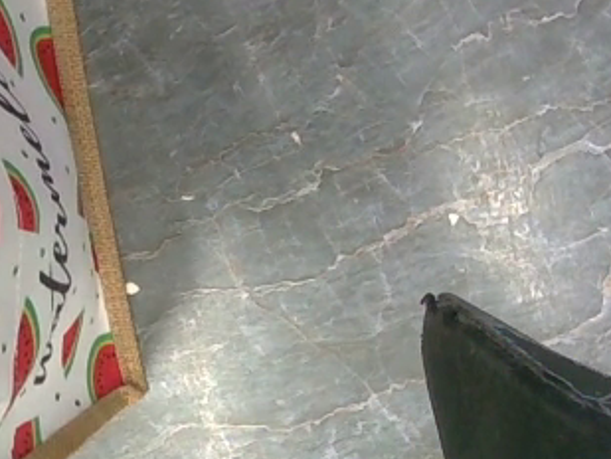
1. If I'm looking through this camera, how far away is the spot at pixel (388, 394) (metres)?
approximately 0.375 m
2. Guess how far the counter at (467, 54) is from the lens. In metres, please.
approximately 0.341 m
3. Along the viewing direction, how far away is the spot at pixel (439, 374) (metres)?
approximately 0.142 m
4. Compute the depth of the spot at pixel (105, 46) in camera coordinates. In metres, please.
approximately 0.357 m
5. Identify whichever of the spot at pixel (208, 252) and the spot at pixel (570, 386) lies farther from the camera.
the spot at pixel (208, 252)
6. How far do you reckon the counter at (467, 54) is from the spot at pixel (293, 274) (metres)?
approximately 0.125 m
